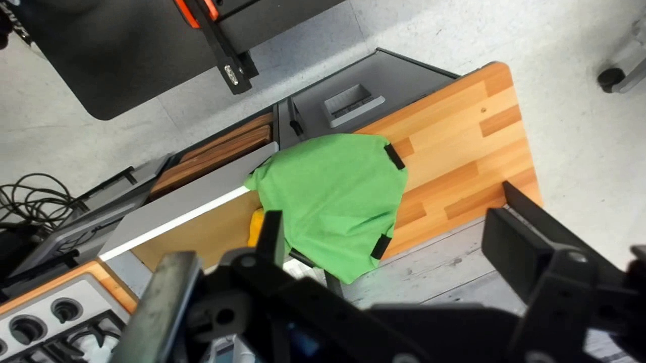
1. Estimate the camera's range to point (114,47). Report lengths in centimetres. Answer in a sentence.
Seen from the camera, point (114,47) lies at a depth of 35.8 cm.
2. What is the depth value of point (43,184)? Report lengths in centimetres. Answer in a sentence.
The camera sees point (43,184) at a depth of 113.4 cm.
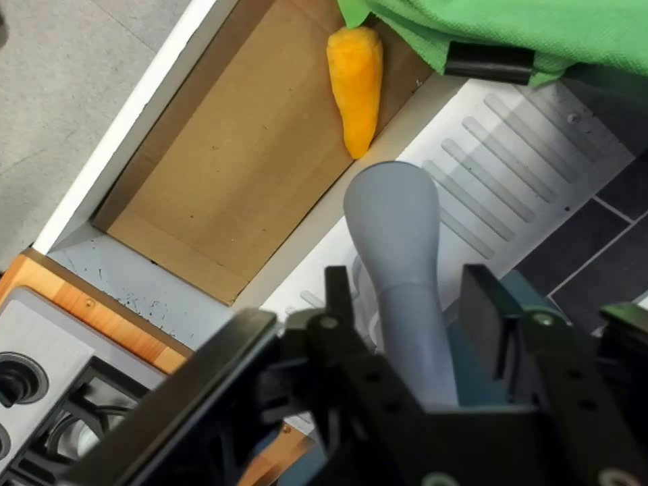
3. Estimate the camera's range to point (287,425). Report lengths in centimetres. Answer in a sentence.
Seen from the camera, point (287,425) lies at a depth of 42.0 cm.
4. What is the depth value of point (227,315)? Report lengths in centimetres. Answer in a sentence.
The camera sees point (227,315) at a depth of 46.6 cm.
